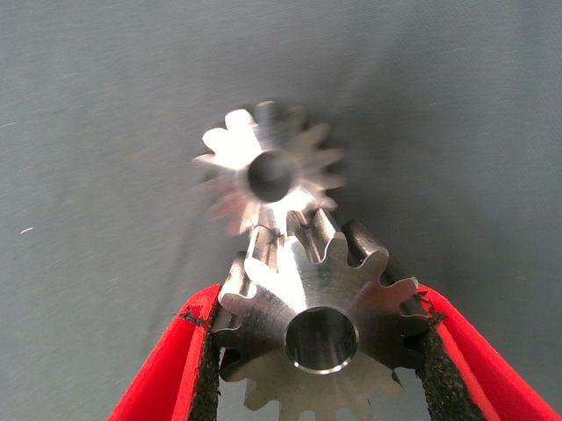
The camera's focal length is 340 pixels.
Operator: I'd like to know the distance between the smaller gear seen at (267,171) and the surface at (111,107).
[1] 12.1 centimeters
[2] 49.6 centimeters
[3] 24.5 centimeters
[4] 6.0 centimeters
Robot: [4] 6.0 centimeters
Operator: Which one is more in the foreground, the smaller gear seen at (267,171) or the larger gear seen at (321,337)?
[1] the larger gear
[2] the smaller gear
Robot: [1] the larger gear
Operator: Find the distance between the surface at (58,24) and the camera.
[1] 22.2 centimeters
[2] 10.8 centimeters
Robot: [2] 10.8 centimeters
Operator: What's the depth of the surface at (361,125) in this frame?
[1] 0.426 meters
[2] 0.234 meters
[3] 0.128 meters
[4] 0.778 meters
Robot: [3] 0.128 meters
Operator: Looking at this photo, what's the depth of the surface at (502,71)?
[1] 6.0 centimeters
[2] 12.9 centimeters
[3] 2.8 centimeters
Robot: [2] 12.9 centimeters
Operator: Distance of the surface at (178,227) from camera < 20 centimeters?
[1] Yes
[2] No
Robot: [1] Yes
